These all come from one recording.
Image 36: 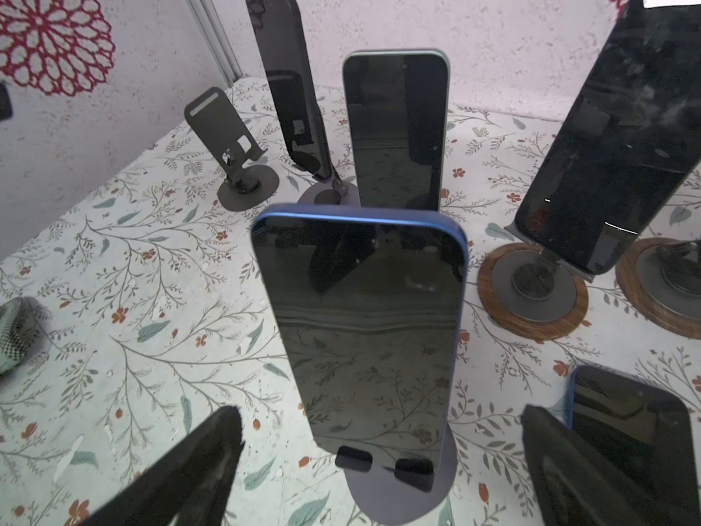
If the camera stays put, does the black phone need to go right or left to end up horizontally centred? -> left
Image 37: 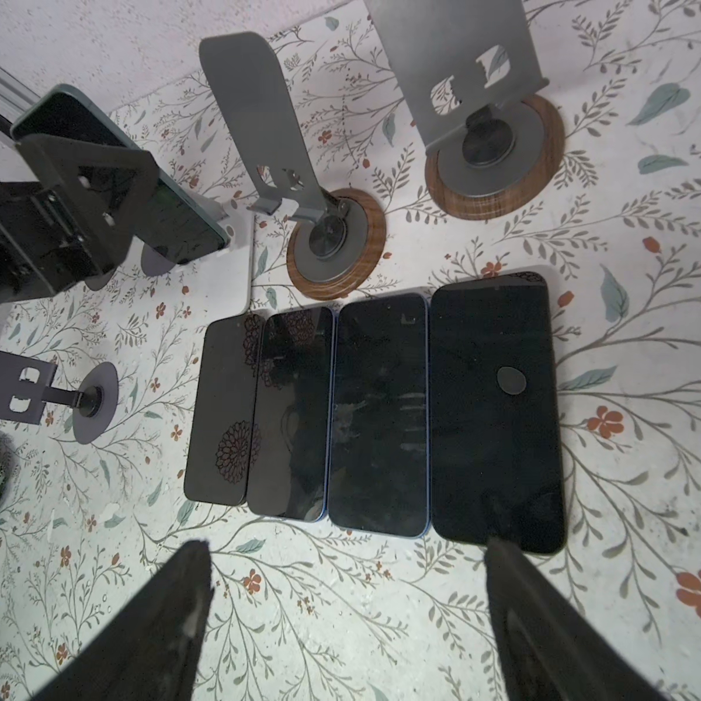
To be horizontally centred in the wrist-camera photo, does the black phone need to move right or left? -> left
